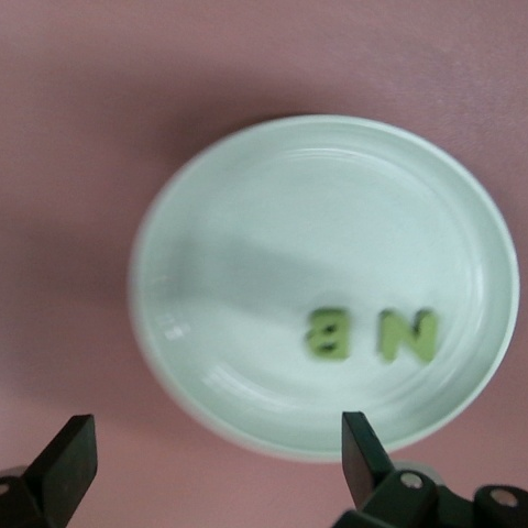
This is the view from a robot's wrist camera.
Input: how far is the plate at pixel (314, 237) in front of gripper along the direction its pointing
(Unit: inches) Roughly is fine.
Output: 3 inches
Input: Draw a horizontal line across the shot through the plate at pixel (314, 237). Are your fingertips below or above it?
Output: below
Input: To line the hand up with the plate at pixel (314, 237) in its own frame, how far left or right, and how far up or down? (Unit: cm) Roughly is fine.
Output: right: 5 centimetres, up: 7 centimetres
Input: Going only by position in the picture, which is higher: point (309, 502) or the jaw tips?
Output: the jaw tips
